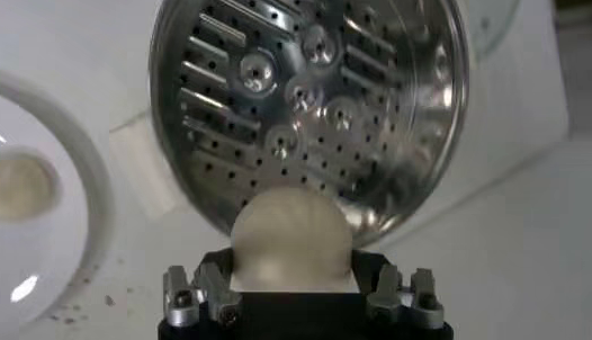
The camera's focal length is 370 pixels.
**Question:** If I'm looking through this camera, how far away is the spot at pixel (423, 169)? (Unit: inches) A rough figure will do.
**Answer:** I'd estimate 15 inches.

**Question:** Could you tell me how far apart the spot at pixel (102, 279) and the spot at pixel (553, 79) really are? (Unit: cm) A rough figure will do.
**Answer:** ~80 centimeters

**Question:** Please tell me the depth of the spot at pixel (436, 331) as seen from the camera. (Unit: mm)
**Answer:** About 147 millimeters from the camera.

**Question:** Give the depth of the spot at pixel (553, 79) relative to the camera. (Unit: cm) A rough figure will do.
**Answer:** Its depth is about 67 centimeters.

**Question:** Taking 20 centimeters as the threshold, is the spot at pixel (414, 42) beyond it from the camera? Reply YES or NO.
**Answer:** YES

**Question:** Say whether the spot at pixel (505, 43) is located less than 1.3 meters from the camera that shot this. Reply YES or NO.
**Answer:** YES

